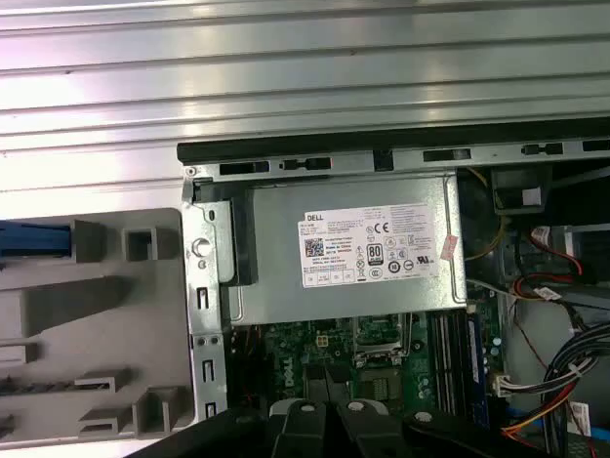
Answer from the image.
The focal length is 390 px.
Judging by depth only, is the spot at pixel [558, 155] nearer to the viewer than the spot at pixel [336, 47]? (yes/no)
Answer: Yes.
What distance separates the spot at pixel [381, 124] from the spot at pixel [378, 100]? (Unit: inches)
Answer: 1.0in.
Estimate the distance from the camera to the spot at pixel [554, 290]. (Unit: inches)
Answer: 11.5in.
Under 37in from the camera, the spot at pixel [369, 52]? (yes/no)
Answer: Yes.
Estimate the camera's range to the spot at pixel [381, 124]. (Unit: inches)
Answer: 15.3in.
